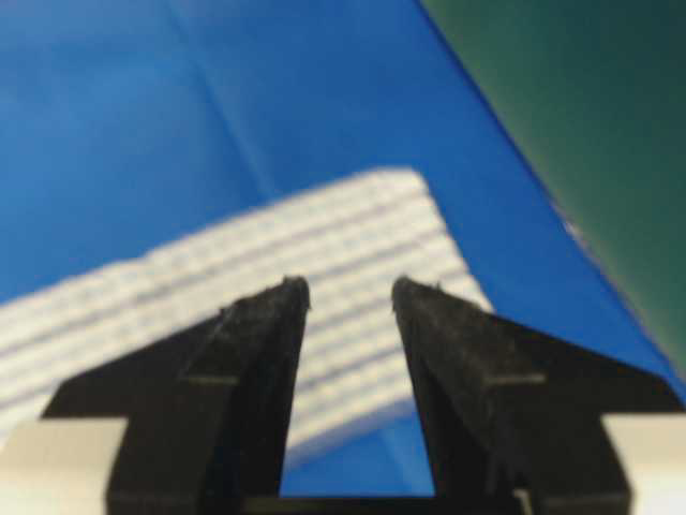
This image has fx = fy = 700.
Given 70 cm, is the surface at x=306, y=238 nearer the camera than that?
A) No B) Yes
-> B) Yes
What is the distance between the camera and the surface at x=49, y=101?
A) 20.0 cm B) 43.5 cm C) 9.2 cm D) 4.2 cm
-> B) 43.5 cm
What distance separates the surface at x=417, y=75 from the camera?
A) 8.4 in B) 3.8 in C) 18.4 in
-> C) 18.4 in
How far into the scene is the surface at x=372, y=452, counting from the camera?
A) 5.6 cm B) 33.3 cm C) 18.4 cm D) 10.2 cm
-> B) 33.3 cm
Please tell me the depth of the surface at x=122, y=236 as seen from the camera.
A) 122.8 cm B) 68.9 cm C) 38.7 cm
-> C) 38.7 cm
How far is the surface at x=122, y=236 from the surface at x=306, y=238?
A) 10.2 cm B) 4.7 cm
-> A) 10.2 cm
